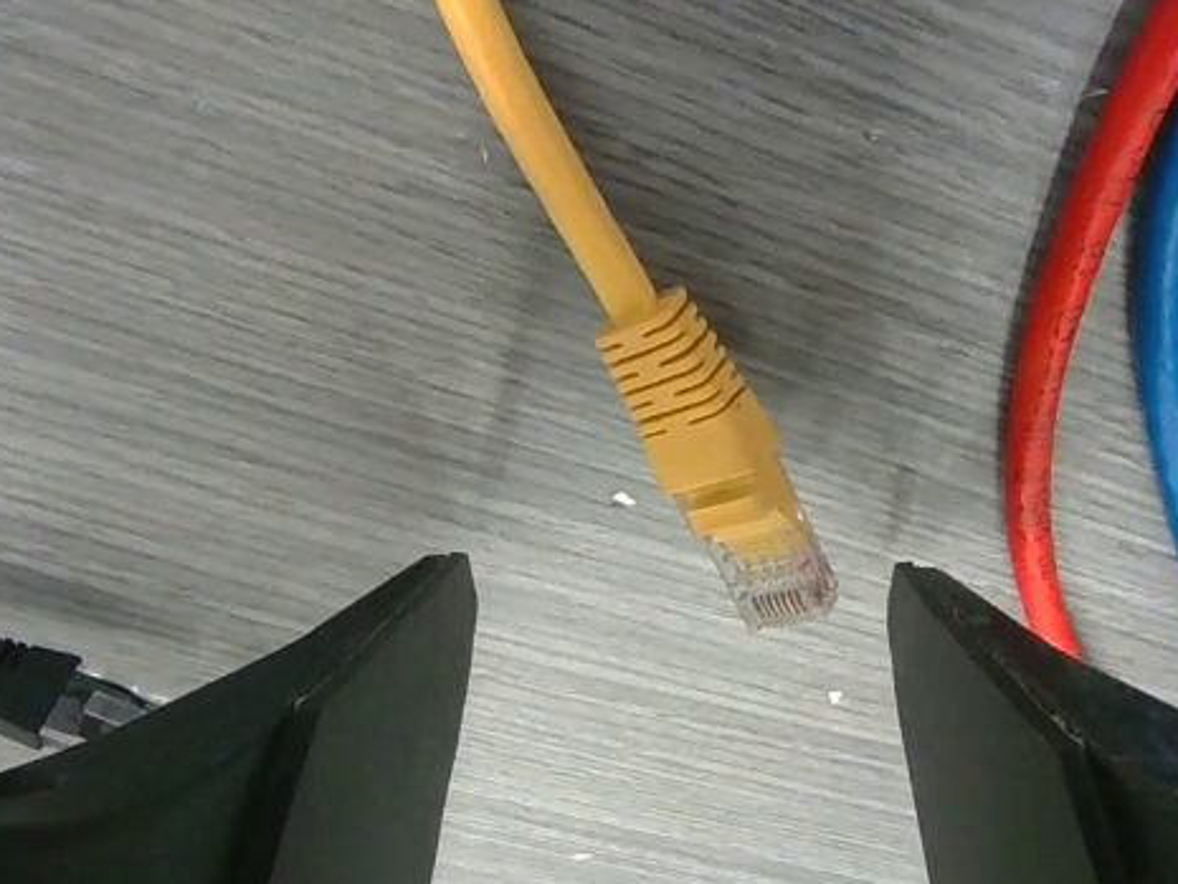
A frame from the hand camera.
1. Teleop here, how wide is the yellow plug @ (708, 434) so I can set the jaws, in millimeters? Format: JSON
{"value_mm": 14}
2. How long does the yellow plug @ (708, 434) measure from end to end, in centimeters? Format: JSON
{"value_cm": 4.2}
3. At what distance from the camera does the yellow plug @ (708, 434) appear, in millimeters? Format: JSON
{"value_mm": 125}
